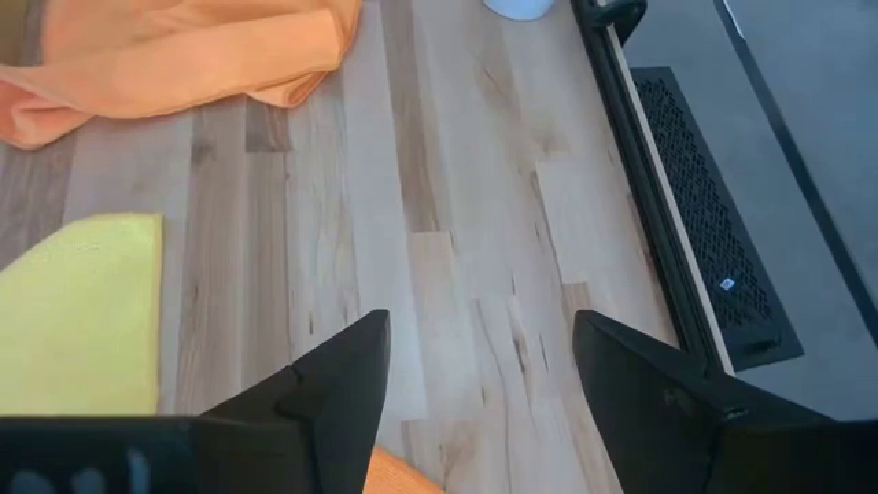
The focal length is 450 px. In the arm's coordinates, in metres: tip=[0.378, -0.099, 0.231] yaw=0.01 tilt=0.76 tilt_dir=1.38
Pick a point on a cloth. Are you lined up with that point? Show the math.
Cloth: at (144, 56)
Where the gripper would land, going straight down: (395, 396)
Gap right in the picture: about -0.224 m
Gap up in the picture: about 0.266 m
Picture right, in the arm's axes = (cos(yaw), sin(yaw)) = (cos(0.01), sin(0.01)) = (1.000, 0.010)
Picture up, in the arm's axes = (-sin(yaw), cos(yaw)) = (-0.010, 1.000)
Move = gap right * picture right + gap up * picture up = -0.224 * (1.000, 0.010) + 0.266 * (-0.010, 1.000) = (-0.227, 0.264) m
Target = tip + move = (0.378, -0.099) + (-0.227, 0.264) = (0.151, 0.165) m
Length of the move = sqrt((-0.227)^2 + 0.264^2) = 0.348 m
Lined up (within 0.02 m)? 0.348 >= 0.02, so no
